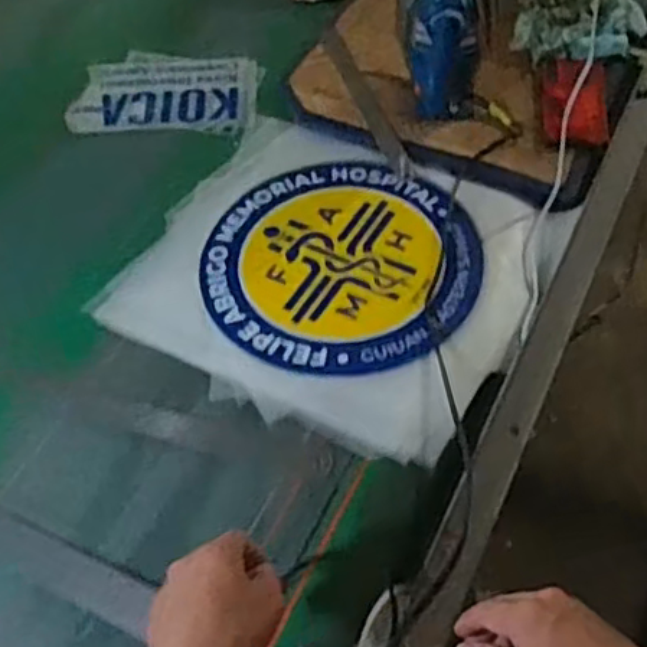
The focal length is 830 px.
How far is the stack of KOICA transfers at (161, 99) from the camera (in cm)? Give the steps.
Opposite edges: (65, 111), (256, 110)
True size ≈ 24.7 cm
Apparent size = √((256 − 65)² + (111 − 110)²) = 191 px
Distance from the camera = focal length × true size / apparent size = 830 × 24.7 / 191 = 107.3 cm
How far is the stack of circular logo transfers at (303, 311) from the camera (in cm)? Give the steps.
Opposite edges: (168, 216), (515, 348)
True size ≈ 39.5 cm
Apparent size = √((515 − 168)² + (348 − 216)²) = 371 px
Distance from the camera = focal length × true size / apparent size = 830 × 39.5 / 371 = 88.4 cm
